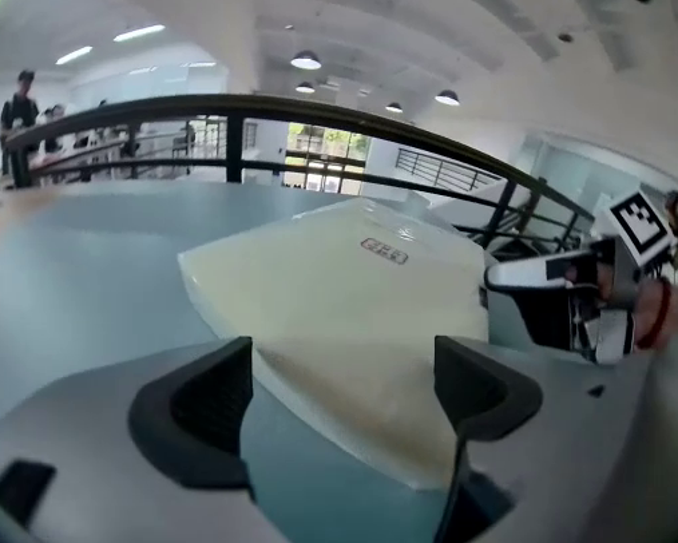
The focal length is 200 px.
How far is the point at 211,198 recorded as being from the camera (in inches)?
15.57

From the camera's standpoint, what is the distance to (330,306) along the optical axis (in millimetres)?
140

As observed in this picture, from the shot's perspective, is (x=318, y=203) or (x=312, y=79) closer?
(x=318, y=203)

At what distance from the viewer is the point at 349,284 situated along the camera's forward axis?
0.16 meters

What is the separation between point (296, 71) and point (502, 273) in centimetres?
638.7

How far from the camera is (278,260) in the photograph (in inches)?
5.26

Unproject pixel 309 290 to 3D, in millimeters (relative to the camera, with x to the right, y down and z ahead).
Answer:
(-21, 14, 146)

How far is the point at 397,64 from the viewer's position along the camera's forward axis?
121.40 inches

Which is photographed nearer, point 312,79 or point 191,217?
point 191,217

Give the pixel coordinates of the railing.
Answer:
[68, 121]

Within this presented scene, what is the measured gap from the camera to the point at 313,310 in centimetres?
13.4

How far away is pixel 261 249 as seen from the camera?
13.7 centimetres

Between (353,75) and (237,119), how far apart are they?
5.54m

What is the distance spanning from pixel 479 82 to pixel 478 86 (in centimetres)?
10.8

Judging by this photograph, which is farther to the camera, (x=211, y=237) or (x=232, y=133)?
(x=232, y=133)

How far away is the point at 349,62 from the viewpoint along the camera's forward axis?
130.68 inches

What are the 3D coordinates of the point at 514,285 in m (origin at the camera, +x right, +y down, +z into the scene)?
(0.156, 0.017, 0.147)

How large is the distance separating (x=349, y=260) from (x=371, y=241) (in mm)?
31
